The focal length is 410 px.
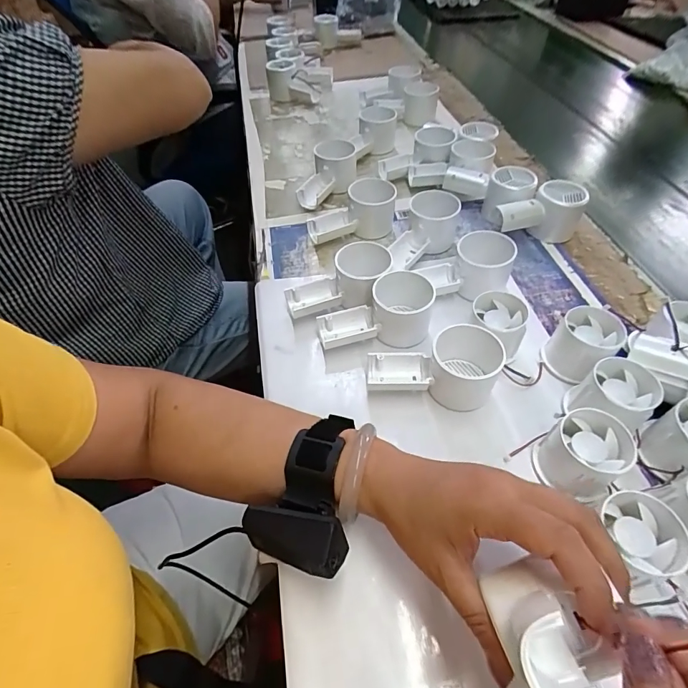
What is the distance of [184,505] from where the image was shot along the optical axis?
49.2 centimetres

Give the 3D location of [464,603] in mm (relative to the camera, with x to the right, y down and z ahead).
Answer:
(64, 137, 217)

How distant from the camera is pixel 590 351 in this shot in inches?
14.21

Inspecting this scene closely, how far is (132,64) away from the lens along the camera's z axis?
0.42m

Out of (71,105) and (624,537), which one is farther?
(71,105)

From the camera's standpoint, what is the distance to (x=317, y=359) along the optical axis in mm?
415

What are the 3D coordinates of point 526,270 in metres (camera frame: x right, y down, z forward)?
(0.214, -0.086, 0.483)

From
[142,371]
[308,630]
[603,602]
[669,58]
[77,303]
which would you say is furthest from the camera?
[669,58]

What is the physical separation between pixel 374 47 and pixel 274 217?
733 millimetres

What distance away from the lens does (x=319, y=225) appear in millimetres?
512

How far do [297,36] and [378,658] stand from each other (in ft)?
3.62

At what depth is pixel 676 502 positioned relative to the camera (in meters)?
0.28

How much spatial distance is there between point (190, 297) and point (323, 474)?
487 mm

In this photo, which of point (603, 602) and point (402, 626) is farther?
point (402, 626)

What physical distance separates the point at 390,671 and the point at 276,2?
4.651ft

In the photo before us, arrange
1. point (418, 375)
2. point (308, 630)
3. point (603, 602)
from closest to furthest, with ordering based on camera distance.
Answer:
point (603, 602) → point (308, 630) → point (418, 375)

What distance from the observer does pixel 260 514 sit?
0.28 meters

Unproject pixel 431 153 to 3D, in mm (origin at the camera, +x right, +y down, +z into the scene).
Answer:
(125, -273, 587)

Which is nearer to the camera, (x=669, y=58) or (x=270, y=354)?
(x=270, y=354)

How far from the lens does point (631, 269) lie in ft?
1.57

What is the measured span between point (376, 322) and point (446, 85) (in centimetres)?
74.5

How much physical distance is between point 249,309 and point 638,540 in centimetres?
64.3

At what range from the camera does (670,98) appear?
0.86 meters
